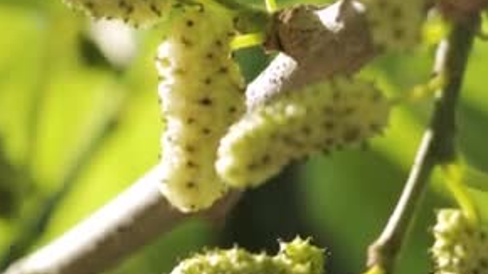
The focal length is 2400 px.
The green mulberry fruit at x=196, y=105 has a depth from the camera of 307 millimeters.
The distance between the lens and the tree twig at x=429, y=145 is 290 millimeters.
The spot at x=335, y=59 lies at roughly 305 millimeters from the camera.
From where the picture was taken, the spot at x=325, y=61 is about 306 millimeters away.
